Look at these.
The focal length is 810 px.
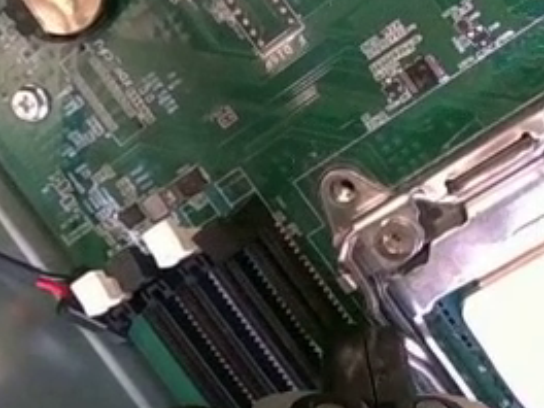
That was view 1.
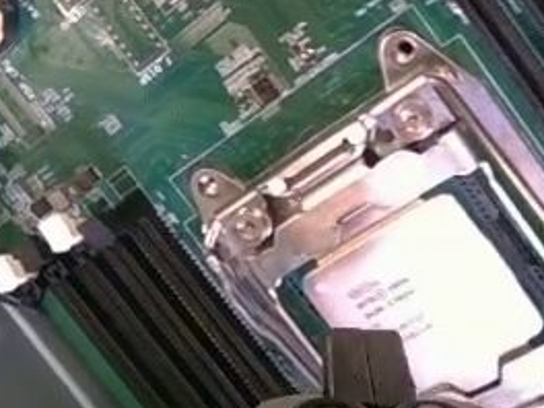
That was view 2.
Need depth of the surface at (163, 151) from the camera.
193 mm, roughly.
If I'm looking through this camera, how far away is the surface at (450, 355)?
The camera is 183 mm from the surface at (450, 355).
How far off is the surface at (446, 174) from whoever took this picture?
Roughly 167 mm from the viewpoint.
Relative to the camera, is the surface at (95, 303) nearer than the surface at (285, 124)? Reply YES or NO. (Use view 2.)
NO.
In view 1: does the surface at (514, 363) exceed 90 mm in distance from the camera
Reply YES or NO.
YES.
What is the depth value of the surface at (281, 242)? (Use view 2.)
Estimated at 185 mm.
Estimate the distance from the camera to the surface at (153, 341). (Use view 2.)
Somewhere near 209 mm.
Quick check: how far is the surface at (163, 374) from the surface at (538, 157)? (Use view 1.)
The distance is about 96 mm.
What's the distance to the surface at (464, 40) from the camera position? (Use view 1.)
Somewhere near 145 mm.
